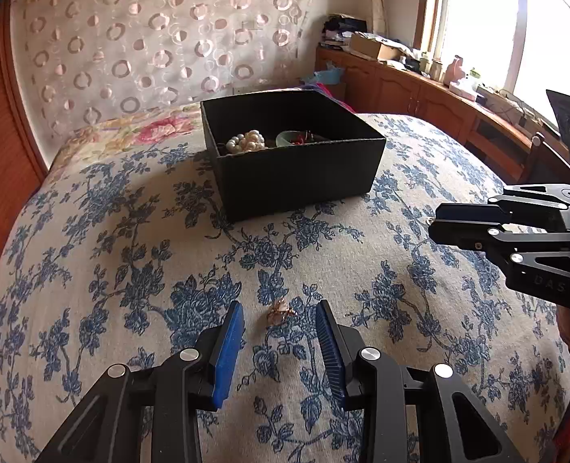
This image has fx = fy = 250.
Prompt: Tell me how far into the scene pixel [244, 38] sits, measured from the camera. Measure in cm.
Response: 149.6

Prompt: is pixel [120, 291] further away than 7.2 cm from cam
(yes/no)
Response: yes

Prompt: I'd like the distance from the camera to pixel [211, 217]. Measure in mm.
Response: 185

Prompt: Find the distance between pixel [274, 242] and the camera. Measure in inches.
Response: 6.7

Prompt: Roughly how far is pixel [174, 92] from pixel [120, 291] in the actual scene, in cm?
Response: 199.9

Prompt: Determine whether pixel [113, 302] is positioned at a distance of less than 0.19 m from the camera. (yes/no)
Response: yes

